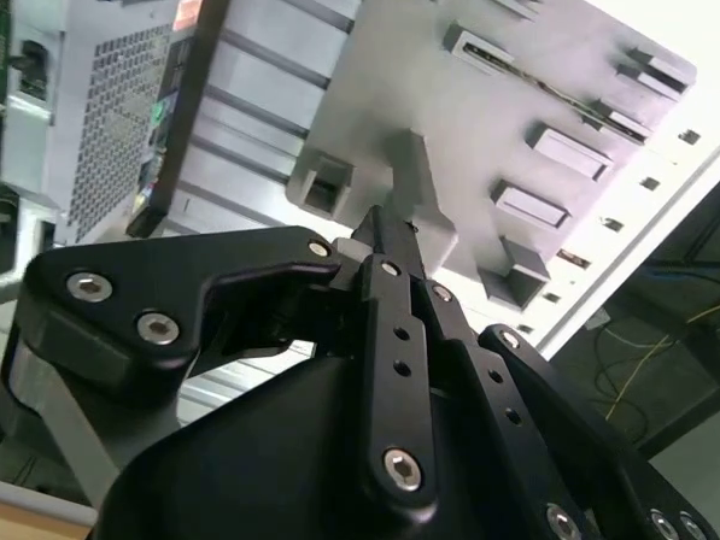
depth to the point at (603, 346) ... 152.9 cm
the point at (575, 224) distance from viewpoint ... 37.2 cm
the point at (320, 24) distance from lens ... 30.4 cm
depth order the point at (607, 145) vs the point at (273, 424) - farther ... the point at (607, 145)
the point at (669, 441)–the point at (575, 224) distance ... 180.0 cm
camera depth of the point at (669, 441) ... 174.6 cm
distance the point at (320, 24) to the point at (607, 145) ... 21.4 cm
